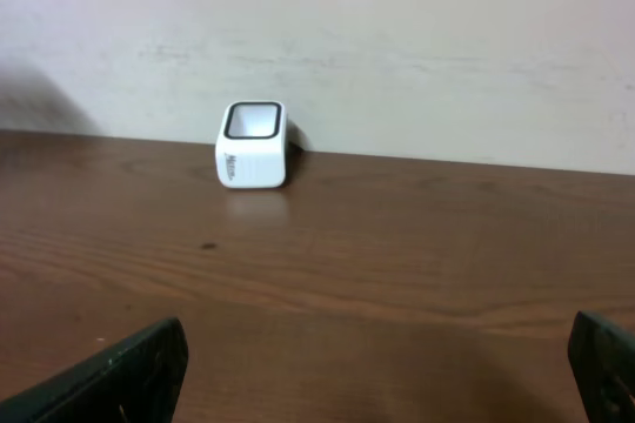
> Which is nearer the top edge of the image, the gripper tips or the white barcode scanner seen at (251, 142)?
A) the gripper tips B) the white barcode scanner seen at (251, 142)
B
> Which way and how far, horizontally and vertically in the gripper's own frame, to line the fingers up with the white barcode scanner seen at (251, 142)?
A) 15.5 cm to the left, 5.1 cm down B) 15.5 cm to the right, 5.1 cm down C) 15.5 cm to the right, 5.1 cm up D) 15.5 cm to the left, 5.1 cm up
A
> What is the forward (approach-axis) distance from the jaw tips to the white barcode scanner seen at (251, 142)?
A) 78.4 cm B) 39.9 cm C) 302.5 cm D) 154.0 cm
B
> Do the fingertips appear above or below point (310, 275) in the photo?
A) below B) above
A
